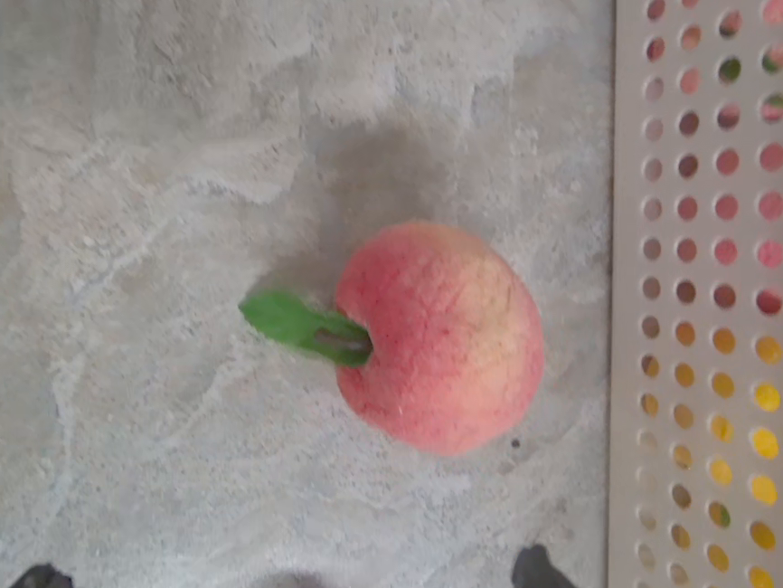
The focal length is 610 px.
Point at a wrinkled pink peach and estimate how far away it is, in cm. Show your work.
Pixel: (445, 388)
Opposite edges: (371, 339), (542, 337)
Span in pixels = √((542 − 371)² + (339 − 337)²) = 171 px
Physical span ≈ 5.1 cm
Distance from the camera = focal length × physical span ÷ span in pixels = 610 × 5.1 ÷ 171 = 18.2 cm
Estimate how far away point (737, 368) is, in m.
0.205
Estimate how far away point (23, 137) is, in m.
0.188
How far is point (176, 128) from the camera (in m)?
0.203
